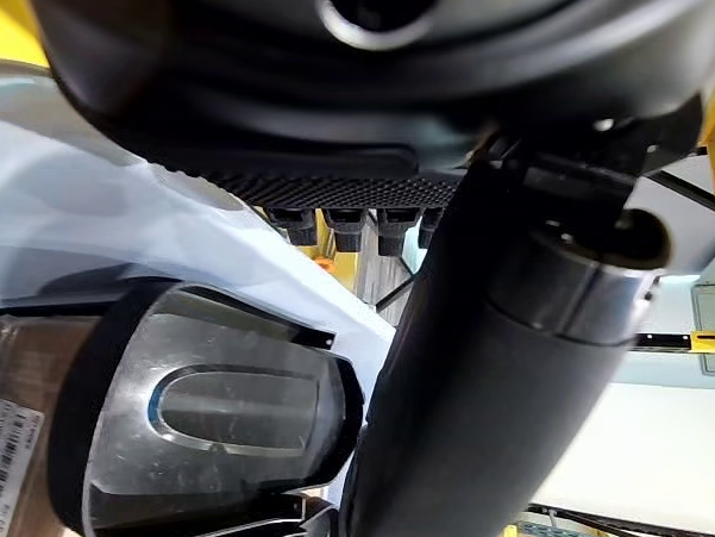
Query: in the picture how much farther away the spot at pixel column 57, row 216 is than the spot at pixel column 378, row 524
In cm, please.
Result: about 7.0cm
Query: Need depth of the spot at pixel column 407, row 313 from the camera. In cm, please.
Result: about 8.4cm
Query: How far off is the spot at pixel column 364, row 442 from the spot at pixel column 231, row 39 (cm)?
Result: about 9.3cm
